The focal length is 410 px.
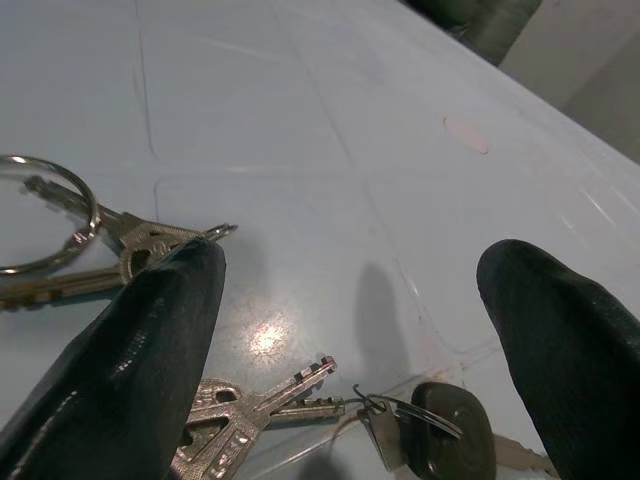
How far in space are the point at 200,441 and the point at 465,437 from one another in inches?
3.38

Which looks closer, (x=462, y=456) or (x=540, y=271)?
(x=540, y=271)

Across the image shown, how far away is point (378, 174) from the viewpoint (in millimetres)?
246

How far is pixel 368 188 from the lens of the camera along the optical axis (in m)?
0.229

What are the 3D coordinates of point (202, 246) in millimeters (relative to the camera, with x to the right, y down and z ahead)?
(-27, 3, 95)

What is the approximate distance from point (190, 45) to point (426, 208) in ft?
0.558

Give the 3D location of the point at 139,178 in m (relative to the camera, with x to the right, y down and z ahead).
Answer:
(-0.066, -0.021, 0.152)

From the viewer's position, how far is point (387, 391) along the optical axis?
0.142 metres

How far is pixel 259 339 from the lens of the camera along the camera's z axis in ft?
0.431

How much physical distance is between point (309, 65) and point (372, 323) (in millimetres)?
223

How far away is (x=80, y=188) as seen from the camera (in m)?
0.133

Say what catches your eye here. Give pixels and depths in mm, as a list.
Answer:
- dark-headed key (464, 455): 130 mm

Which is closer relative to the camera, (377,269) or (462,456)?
(462,456)

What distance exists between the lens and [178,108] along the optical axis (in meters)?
0.193

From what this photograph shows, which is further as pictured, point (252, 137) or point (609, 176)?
point (609, 176)

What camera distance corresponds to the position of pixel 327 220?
0.625 feet

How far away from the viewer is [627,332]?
6.6 centimetres

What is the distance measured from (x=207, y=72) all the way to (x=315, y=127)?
0.068 m
